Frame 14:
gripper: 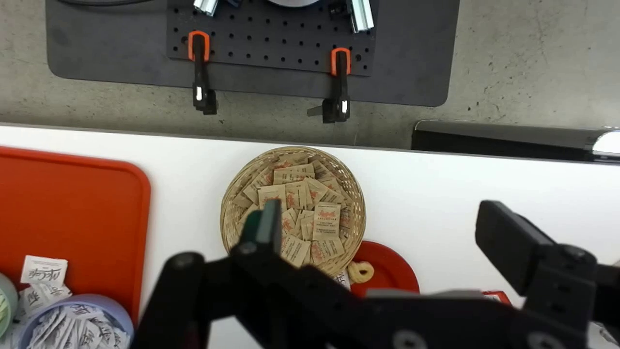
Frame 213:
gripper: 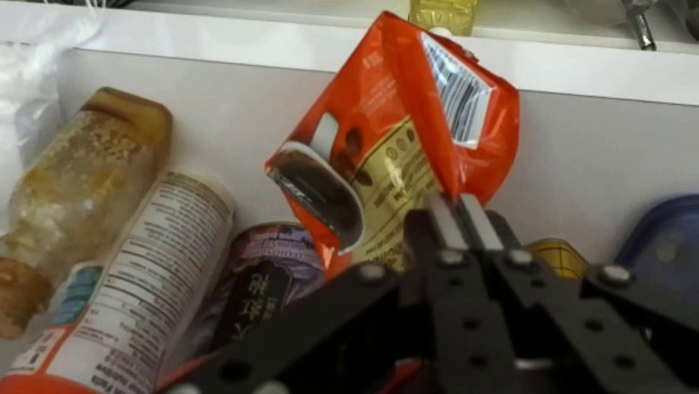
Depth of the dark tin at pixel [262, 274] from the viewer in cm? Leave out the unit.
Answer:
28
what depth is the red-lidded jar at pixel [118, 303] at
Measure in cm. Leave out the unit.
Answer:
23
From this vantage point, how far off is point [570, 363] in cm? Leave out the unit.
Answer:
10
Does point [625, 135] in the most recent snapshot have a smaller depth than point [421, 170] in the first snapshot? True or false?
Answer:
True.
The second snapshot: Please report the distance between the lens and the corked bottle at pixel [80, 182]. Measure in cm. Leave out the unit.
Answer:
23
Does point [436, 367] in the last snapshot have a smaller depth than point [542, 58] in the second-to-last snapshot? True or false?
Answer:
True.
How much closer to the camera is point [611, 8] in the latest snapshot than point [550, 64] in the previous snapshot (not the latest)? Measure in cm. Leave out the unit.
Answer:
111
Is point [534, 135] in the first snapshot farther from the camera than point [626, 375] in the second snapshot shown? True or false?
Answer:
True.
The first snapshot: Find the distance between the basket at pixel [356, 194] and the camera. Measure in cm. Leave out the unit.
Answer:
59
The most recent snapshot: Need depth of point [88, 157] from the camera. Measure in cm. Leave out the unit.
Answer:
24
